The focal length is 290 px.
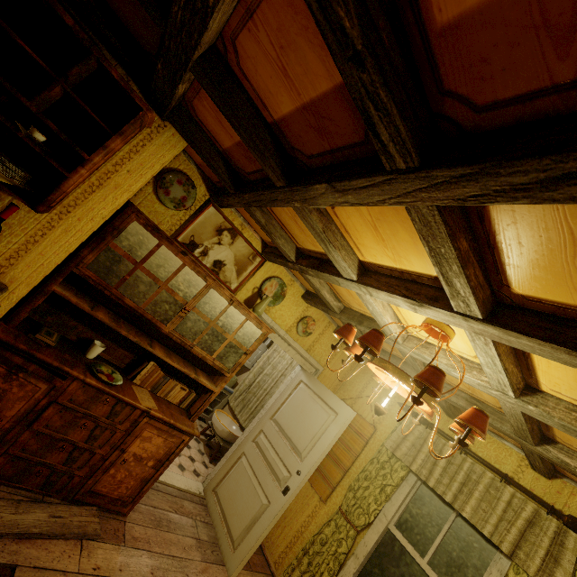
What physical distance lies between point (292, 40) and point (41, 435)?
302 cm

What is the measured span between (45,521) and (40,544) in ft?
0.44

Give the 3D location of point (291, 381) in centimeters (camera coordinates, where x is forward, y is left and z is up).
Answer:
(416, -5, -135)

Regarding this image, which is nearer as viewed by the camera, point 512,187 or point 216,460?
point 512,187

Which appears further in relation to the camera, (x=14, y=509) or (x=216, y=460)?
(x=216, y=460)

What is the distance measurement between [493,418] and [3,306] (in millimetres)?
3859

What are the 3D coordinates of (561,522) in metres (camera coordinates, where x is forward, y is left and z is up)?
(2.46, -2.33, -2.00)

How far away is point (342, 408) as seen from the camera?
11.2 ft

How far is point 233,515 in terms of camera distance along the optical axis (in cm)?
336

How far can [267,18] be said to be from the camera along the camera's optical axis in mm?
1006

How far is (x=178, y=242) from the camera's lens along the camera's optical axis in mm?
2920

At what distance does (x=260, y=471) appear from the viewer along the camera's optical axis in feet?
11.5

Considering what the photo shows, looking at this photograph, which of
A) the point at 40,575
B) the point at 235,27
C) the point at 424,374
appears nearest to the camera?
the point at 235,27

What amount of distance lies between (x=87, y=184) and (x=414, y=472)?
422 centimetres

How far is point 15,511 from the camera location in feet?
6.68

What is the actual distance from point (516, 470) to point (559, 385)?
6.44ft

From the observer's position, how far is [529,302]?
1216 mm

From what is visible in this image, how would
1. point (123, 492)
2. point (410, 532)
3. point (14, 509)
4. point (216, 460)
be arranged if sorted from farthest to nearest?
1. point (216, 460)
2. point (410, 532)
3. point (123, 492)
4. point (14, 509)

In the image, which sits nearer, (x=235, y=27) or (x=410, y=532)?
(x=235, y=27)

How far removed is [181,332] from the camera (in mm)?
2709

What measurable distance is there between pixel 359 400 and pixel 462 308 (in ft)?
10.9

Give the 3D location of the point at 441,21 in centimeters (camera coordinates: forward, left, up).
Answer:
(69, -36, 64)

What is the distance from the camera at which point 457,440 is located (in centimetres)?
149
